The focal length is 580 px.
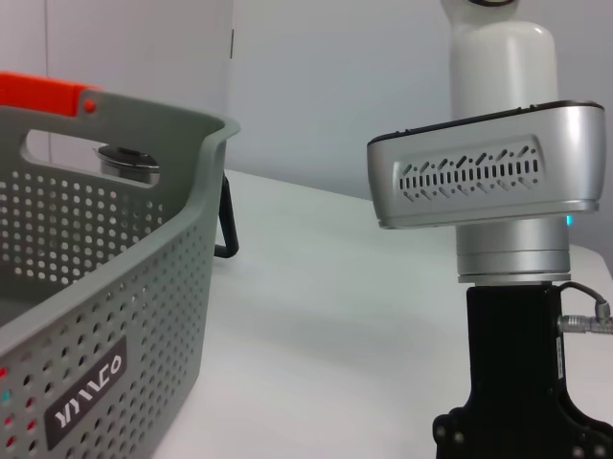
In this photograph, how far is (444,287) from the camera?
0.628 metres

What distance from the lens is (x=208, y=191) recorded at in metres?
0.325

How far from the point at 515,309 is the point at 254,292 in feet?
1.011

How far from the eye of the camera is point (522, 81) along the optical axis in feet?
1.017

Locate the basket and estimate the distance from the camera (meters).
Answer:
(104, 287), 0.233 meters

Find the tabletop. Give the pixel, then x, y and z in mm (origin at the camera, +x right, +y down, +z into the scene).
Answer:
[317,325], at (15, 82, 520)

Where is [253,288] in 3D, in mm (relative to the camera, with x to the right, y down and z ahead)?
(-45, 53, 565)

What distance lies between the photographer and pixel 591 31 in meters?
0.787

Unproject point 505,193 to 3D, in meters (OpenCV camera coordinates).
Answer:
(0.097, -0.019, 0.279)

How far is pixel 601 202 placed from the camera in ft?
2.788

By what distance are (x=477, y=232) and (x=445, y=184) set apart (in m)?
0.035

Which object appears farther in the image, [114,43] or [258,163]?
[258,163]

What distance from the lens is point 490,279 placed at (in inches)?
11.81

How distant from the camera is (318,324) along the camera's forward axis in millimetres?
520

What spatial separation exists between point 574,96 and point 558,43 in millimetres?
75

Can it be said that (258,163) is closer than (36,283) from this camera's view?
No

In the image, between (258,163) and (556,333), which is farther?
(258,163)

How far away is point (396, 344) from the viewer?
507mm

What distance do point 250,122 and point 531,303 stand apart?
2.286 ft
